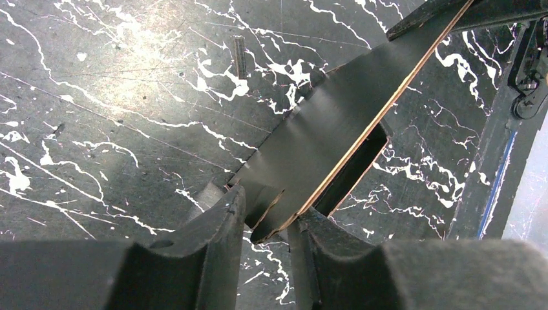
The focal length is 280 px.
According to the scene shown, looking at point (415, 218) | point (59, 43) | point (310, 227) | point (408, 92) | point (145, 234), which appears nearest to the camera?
point (310, 227)

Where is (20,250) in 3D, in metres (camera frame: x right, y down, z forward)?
(-0.029, 0.011, 0.033)

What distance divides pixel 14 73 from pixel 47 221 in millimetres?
88

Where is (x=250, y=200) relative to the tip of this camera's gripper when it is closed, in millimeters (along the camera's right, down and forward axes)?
(-8, 6, 5)

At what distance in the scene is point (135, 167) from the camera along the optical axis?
0.618ft

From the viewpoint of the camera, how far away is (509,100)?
37.8 cm

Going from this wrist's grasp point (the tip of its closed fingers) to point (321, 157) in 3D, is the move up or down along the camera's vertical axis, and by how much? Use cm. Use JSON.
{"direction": "up", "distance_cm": 1.8}

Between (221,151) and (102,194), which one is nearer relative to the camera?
(102,194)

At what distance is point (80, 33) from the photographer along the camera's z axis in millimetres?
168

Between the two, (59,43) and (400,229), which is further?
(400,229)

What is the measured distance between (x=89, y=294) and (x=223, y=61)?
0.198 metres

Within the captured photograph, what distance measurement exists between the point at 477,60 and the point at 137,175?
39.9 centimetres

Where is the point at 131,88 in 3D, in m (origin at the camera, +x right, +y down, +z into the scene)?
(-0.090, -0.045, 0.183)

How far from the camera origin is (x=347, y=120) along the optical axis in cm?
13.0

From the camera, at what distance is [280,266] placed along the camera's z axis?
0.245m

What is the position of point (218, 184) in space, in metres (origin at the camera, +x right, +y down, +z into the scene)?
(-0.039, 0.020, 0.214)

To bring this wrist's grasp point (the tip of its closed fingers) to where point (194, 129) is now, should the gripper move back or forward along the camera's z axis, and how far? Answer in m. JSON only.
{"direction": "forward", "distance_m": 0.053}

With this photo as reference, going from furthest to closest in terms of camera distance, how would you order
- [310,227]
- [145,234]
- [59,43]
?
1. [145,234]
2. [59,43]
3. [310,227]

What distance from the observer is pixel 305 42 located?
0.235m

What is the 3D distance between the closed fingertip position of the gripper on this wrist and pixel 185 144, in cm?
8.2

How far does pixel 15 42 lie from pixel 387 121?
29.4cm

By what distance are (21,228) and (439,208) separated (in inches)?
15.47

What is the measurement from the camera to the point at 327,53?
0.803 ft

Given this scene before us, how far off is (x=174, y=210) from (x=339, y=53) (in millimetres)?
193

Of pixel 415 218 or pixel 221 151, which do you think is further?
pixel 415 218

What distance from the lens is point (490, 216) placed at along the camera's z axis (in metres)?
0.385

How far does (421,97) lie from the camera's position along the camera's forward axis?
0.302m
